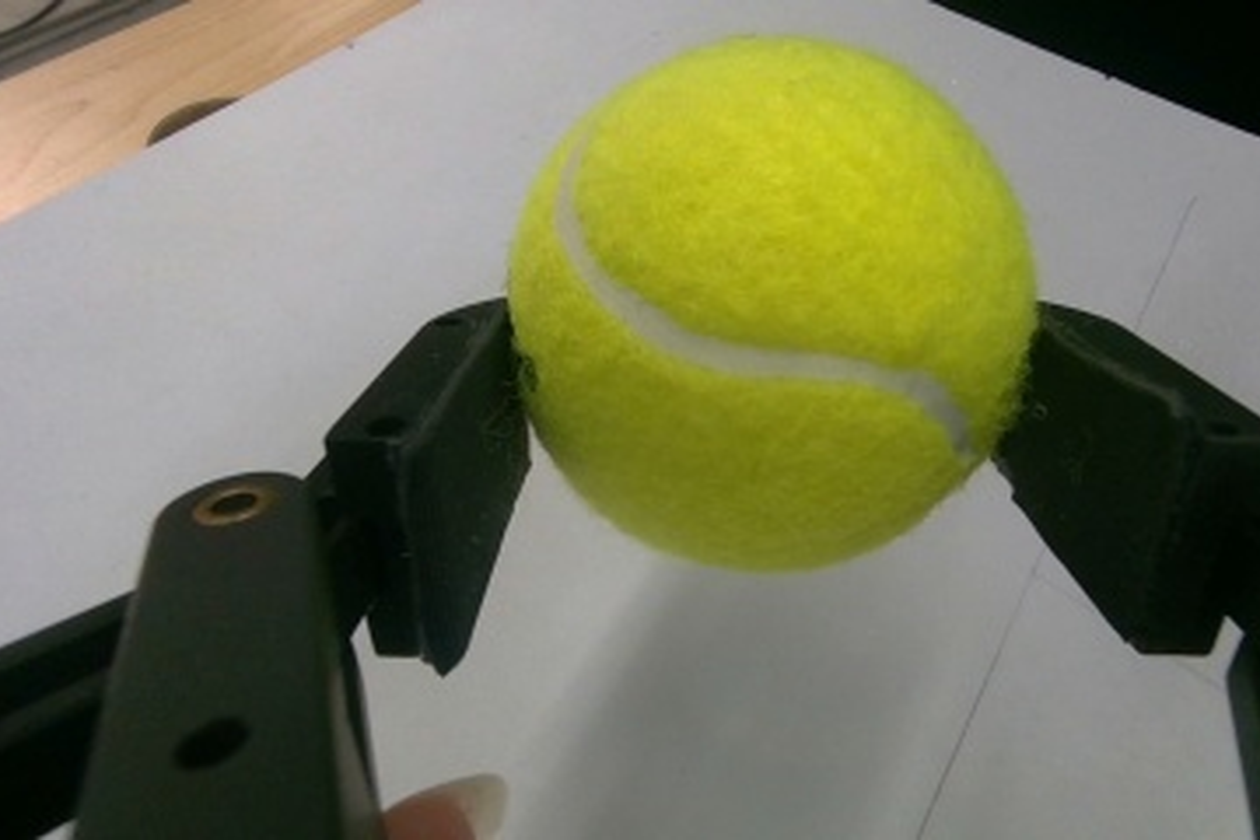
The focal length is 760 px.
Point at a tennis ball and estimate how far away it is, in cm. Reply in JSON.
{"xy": [771, 267], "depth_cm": 6.4}
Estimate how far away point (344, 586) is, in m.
0.07
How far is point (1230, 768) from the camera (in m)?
0.17
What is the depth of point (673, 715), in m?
0.17
